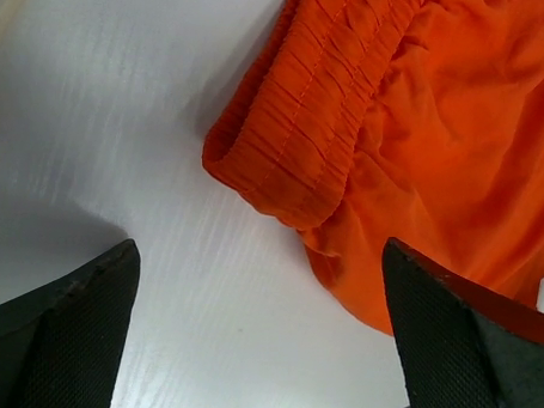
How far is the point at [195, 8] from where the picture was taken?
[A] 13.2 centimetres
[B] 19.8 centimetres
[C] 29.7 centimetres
A
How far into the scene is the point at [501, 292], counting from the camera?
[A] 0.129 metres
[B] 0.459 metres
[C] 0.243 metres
B
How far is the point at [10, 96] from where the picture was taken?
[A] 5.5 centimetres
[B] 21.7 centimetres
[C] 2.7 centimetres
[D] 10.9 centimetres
D
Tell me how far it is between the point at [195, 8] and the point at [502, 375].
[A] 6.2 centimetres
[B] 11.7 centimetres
B
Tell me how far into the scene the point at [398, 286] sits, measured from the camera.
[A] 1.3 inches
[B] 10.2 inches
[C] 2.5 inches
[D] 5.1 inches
D
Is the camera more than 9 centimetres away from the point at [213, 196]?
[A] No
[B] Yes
B
